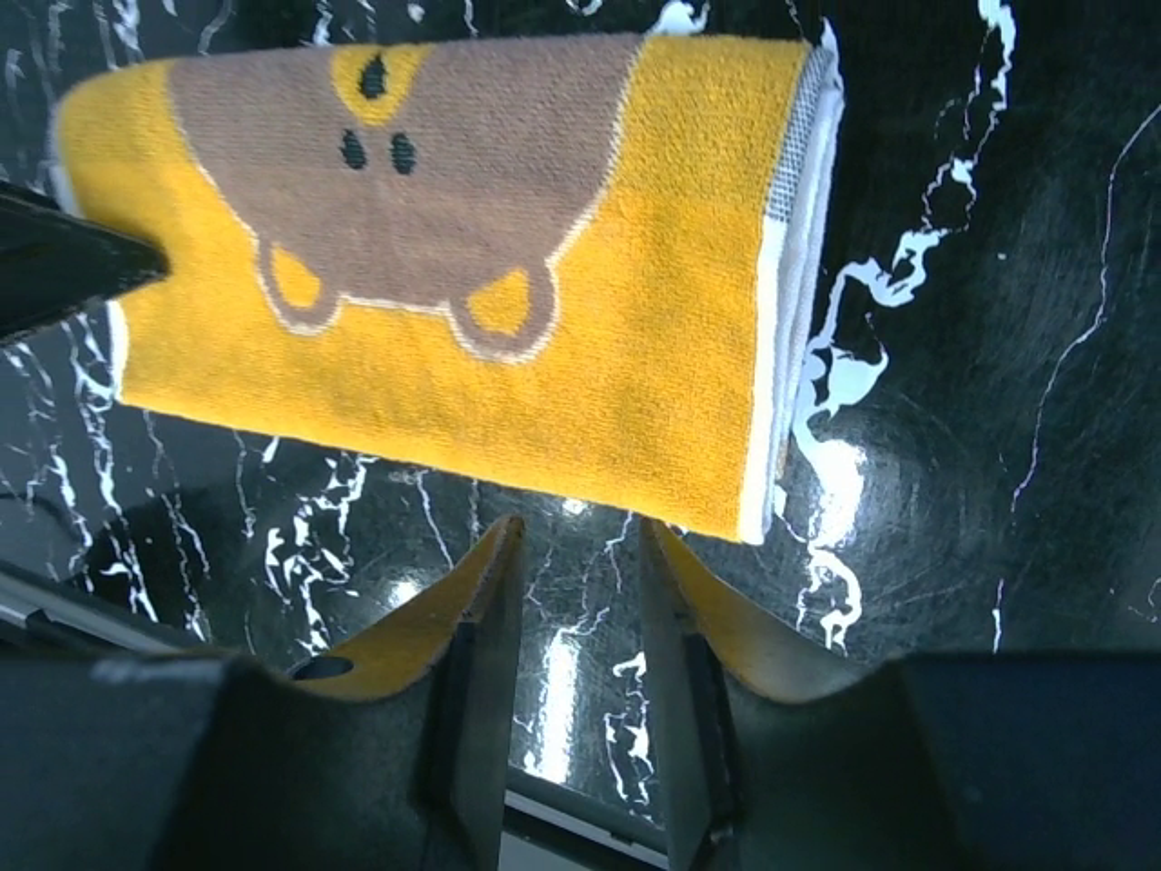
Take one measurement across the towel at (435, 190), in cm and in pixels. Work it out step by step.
Actual size ≈ 12.7 cm
Opposite edges: (396, 458), (458, 42)
Size in the image = √((458 - 396)² + (458 - 42)²) = 421 px
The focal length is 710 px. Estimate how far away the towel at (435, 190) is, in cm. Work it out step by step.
Distance = focal length · actual size / size in the image = 710 · 12.7 / 421 = 21.4 cm
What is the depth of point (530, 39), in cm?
19.0
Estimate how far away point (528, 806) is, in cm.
32.0
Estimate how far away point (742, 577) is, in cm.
23.9
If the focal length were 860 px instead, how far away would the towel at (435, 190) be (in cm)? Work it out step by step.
Distance = focal length · actual size / size in the image = 860 · 12.7 / 421 = 25.9 cm
